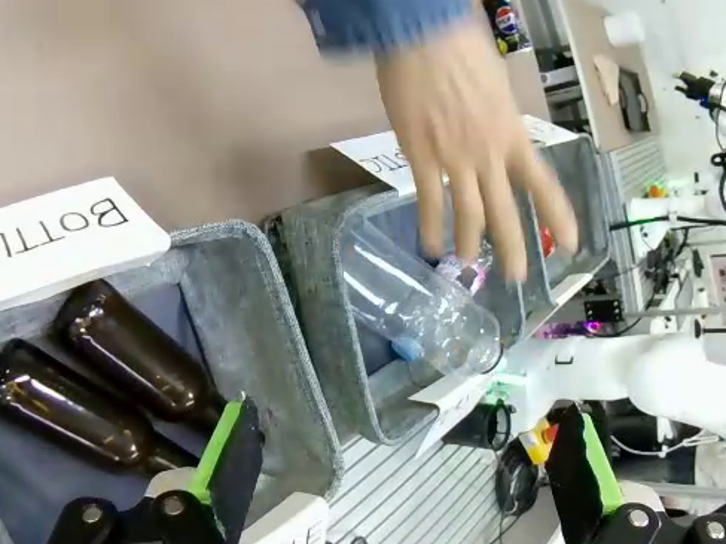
Question: So how far away from us is the point at (286, 217) in this picture in inches? Reply in plain English.
Answer: Maybe 19.9 in.

Question: So how far away from us is the point at (113, 58) in this picture in inches? Reply in plain English.
Answer: Maybe 16.5 in.

Question: So how far away from us is the point at (320, 269) in this picture in inches? Reply in plain English.
Answer: Maybe 18.4 in.

Question: So how far away from us is the point at (110, 136) in this picture in inches? Reply in plain English.
Answer: Maybe 16.2 in.

Question: So how far away from us is the point at (81, 338) in this picture in inches? Reply in plain English.
Answer: Maybe 13.3 in.

Question: So how far away from us is the point at (670, 49) in this picture in inches? Reply in plain English.
Answer: Maybe 92.1 in.

